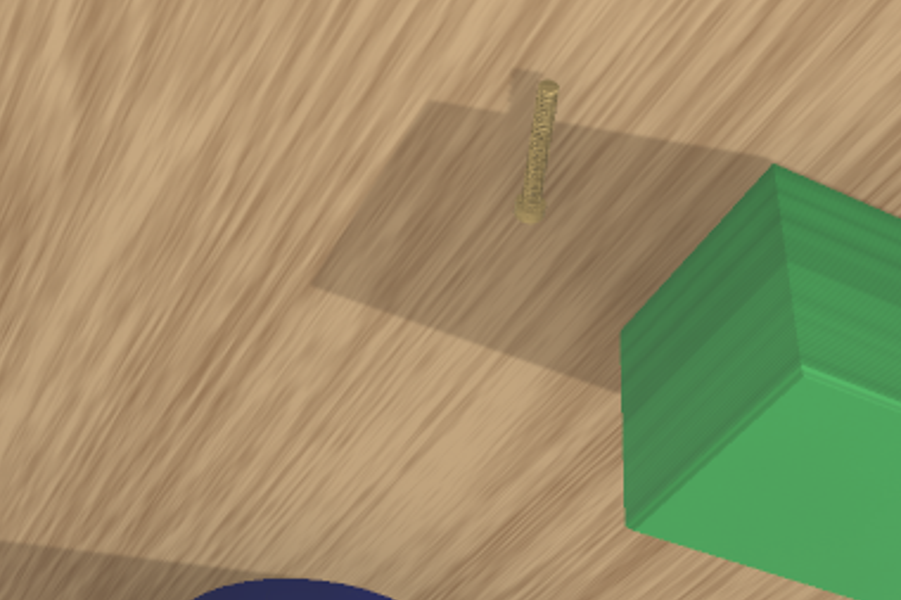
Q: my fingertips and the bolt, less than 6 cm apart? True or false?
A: false
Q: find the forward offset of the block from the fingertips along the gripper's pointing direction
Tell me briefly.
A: Around 4.0 cm forward.
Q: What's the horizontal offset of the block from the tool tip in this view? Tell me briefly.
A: Approximately 4.9 cm to the right.
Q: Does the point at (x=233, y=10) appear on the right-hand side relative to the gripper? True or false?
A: false
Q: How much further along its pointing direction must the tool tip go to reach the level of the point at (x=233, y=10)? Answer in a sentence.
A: That'd be 8.2 cm.
